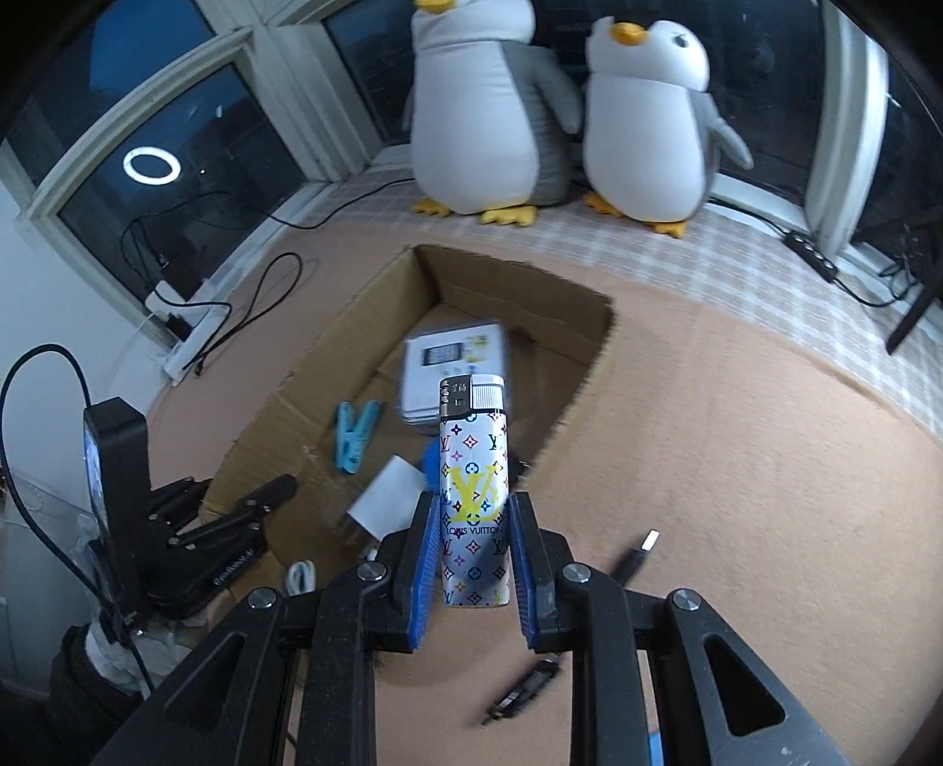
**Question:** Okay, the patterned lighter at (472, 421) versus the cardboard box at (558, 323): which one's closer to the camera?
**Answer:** Looks like the patterned lighter.

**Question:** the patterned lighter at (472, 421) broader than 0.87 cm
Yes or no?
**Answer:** yes

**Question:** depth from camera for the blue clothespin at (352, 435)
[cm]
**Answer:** Its depth is about 24.6 cm.

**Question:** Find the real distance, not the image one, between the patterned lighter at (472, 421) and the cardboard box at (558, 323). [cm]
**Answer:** It comes to 13.4 cm.

